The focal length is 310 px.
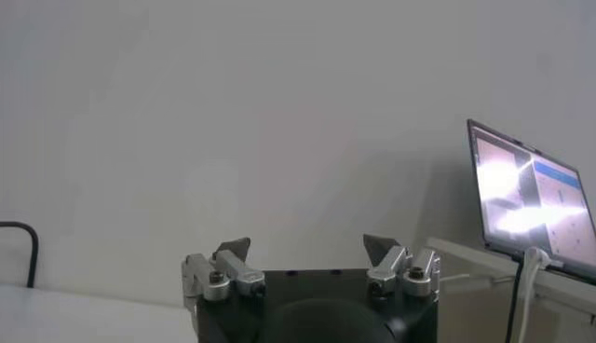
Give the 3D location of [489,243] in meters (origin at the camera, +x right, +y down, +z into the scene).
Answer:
(0.305, 0.107, 0.491)

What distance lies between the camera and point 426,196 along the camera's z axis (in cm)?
63.3

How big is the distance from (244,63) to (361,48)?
0.226 metres

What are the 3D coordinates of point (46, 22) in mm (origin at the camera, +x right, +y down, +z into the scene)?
(-372, -225, 445)

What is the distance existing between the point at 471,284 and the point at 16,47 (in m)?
0.760

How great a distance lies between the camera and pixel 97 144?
1.532 feet

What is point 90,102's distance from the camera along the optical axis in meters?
0.463

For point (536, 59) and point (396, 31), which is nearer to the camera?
point (396, 31)

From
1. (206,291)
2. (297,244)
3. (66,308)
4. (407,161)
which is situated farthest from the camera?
(407,161)

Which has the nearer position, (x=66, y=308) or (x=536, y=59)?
(x=66, y=308)

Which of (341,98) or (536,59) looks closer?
(341,98)

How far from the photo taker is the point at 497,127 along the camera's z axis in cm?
68.8

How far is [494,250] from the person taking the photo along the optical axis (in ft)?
1.597

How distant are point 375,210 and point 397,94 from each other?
232 mm

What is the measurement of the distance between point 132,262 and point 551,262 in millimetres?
597

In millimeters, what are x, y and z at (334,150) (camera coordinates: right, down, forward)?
(64, -50, 573)

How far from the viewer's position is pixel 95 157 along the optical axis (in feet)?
1.531

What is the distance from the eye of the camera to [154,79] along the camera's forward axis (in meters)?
0.485

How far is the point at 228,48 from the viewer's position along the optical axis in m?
0.514

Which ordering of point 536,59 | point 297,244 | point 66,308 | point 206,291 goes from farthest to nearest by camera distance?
point 536,59 → point 297,244 → point 66,308 → point 206,291

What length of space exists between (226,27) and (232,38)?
2.0 cm

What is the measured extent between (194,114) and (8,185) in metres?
0.280

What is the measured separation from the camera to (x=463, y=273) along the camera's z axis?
484 mm
